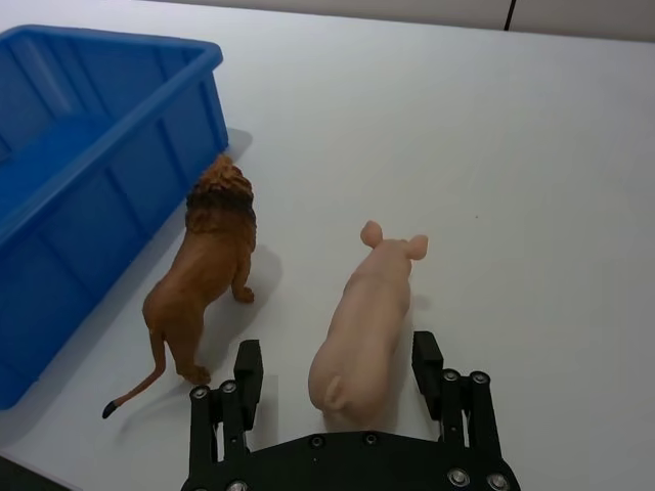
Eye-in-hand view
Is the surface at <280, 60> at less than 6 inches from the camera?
no
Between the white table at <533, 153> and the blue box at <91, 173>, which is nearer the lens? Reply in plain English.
The blue box, by the look of it.
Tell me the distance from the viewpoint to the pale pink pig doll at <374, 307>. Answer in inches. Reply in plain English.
Somewhere near 6.5 inches.
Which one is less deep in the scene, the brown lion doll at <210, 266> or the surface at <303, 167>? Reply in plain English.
The brown lion doll at <210, 266> is nearer the lens.
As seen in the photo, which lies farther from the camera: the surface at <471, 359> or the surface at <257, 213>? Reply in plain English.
the surface at <257, 213>
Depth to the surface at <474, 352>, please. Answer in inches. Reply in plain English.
I'd estimate 7.6 inches.
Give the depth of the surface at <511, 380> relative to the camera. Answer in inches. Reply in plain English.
7.3 inches from the camera.
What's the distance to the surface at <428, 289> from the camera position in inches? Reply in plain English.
Looks like 8.6 inches.
